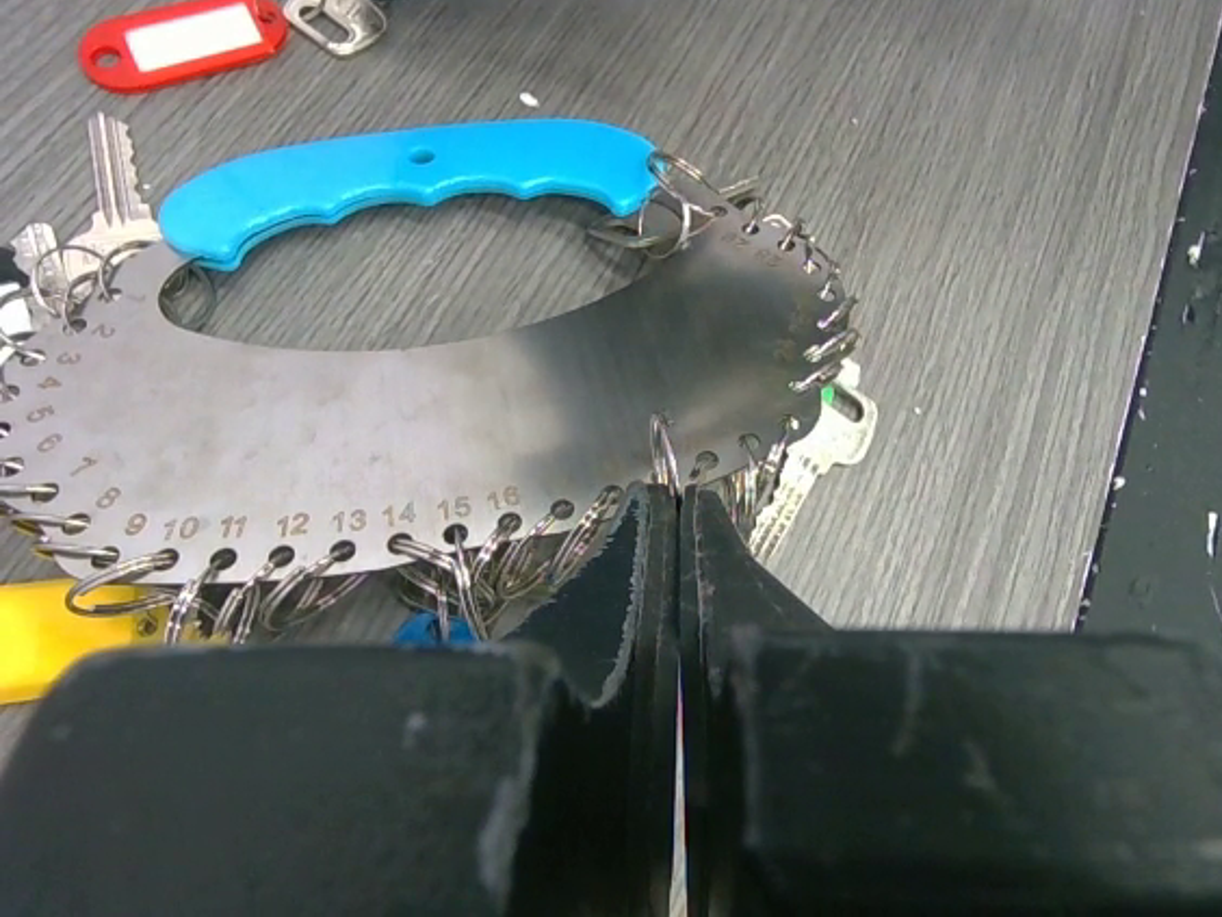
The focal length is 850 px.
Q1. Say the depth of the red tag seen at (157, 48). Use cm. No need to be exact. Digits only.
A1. 21

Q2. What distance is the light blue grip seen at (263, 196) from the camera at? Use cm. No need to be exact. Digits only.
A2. 19

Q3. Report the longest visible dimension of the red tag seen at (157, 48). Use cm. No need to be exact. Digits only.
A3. 5

